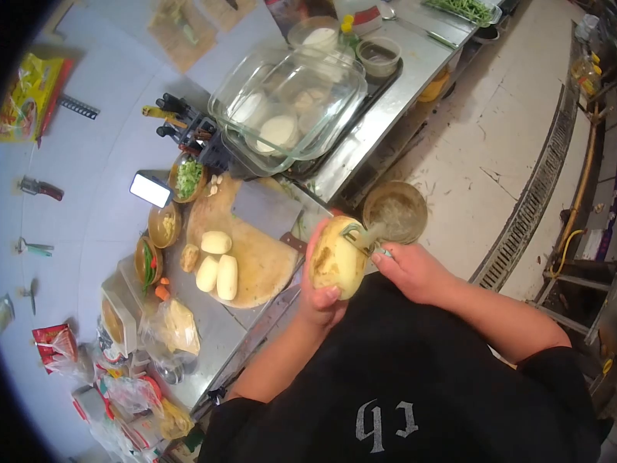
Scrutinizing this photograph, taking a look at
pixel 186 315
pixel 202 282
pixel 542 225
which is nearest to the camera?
pixel 202 282

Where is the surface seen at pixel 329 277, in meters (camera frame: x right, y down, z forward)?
(0.024, 0.053, 0.272)

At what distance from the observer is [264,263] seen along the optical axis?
675 millimetres

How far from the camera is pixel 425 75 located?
0.57 meters

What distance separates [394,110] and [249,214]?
542mm

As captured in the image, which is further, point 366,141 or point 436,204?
point 436,204

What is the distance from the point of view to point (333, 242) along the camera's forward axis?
11.69 inches

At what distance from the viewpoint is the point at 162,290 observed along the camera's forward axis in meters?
0.82

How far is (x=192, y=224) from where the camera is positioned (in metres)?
0.77

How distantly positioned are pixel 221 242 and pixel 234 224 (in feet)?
0.23

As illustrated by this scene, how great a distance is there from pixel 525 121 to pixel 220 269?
2.16 m

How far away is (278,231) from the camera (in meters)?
0.65

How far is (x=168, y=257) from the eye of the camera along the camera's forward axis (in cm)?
83.4

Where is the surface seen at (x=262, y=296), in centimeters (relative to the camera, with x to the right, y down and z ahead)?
(-13.7, 19.1, 67.4)

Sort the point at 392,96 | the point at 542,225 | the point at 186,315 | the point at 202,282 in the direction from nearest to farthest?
the point at 392,96
the point at 202,282
the point at 186,315
the point at 542,225

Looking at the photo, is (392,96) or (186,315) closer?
(392,96)

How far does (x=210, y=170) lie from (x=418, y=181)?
1.17 meters

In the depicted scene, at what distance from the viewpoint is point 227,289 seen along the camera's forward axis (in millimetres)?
661

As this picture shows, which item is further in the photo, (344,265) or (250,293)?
(250,293)

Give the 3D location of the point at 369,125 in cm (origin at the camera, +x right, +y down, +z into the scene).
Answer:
(17.2, -31.4, 63.4)

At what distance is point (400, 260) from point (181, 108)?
0.69m

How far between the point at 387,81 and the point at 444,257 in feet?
3.46

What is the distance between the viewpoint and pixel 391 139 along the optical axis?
0.99 m
